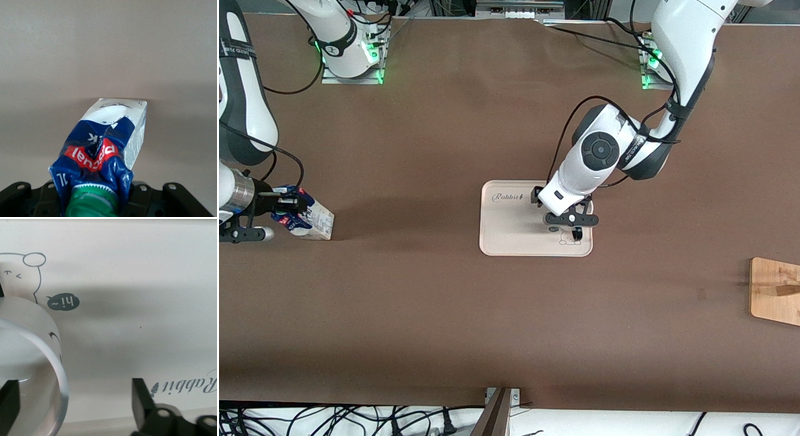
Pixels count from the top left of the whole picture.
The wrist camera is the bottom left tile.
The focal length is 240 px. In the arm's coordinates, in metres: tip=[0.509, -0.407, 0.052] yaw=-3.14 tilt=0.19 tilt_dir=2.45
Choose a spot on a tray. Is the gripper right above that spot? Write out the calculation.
Tray: at (168, 273)
Going straight down, the gripper lands at: (71, 352)
Offset right in the image: about 0.096 m
Offset up in the image: about 0.071 m
Image right, in the arm's axes = (cos(yaw), sin(yaw)) = (cos(-3.14), sin(-3.14)) = (-1.000, -0.002)
Image up, in the arm's axes = (-sin(yaw), cos(yaw)) = (0.002, -1.000)
Move = offset right * image right + offset up * image up = 0.096 * (-1.000, -0.002) + 0.071 * (0.002, -1.000) = (-0.096, -0.071) m
Goal = tip + move = (0.509, -0.407) + (-0.096, -0.071) = (0.413, -0.478) m
Length of the move = sqrt((-0.096)^2 + (-0.071)^2) = 0.119 m
Lined up (within 0.02 m)? 0.119 >= 0.02, so no
